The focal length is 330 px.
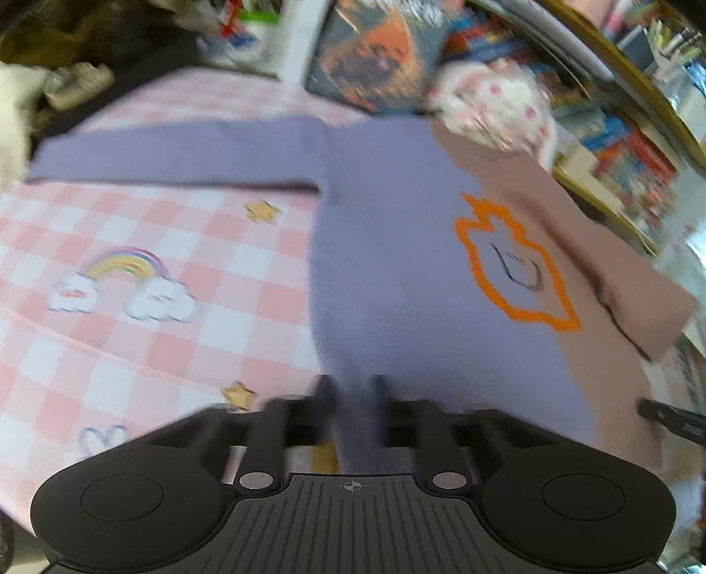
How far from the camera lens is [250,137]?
0.920 feet

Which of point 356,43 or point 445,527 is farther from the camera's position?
point 356,43

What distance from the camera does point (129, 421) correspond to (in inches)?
4.90

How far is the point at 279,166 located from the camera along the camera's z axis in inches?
10.43

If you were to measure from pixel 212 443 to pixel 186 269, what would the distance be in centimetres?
14.4

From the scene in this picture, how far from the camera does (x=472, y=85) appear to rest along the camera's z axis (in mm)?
378

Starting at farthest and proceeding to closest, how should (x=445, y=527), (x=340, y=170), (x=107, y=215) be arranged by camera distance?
(x=340, y=170), (x=107, y=215), (x=445, y=527)

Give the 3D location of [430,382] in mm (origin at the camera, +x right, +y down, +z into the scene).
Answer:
(42, 42, 173)

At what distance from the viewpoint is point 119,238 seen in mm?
180

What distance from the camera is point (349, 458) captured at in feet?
0.449

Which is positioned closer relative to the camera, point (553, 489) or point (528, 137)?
point (553, 489)

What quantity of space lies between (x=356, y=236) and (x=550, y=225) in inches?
9.64

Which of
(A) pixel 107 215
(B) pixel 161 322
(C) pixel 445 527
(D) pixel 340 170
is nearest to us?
(C) pixel 445 527

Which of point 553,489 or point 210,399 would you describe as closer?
point 553,489

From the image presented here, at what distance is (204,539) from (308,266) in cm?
18.5

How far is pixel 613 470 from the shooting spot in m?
0.051

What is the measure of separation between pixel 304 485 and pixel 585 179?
0.733 metres

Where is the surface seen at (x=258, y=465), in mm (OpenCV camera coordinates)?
(-21, 35, 64)

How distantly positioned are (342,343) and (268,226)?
0.107 metres

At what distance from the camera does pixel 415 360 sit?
0.588 feet

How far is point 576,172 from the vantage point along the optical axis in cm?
52.0

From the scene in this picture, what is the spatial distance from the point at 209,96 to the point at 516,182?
0.407 metres

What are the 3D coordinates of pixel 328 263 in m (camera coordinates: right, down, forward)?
(-0.016, -0.026, 0.210)
